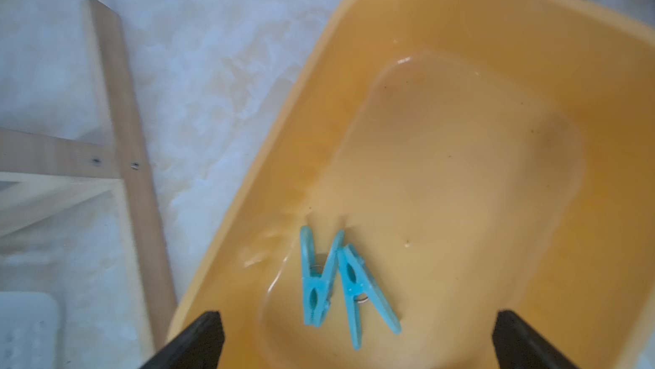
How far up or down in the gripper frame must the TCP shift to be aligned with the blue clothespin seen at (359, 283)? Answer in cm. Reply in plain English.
The up/down move of the end effector in its own frame that lines it up with the blue clothespin seen at (359, 283) is 4.4 centimetres down.
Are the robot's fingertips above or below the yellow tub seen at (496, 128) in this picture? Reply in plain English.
The robot's fingertips appear below the yellow tub seen at (496, 128) in the picture.
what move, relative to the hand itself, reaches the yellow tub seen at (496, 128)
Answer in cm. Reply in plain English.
8.5 centimetres right, 3.3 centimetres up and 10.5 centimetres forward in the hand's frame.
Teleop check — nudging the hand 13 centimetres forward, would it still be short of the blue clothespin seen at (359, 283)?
Nope.
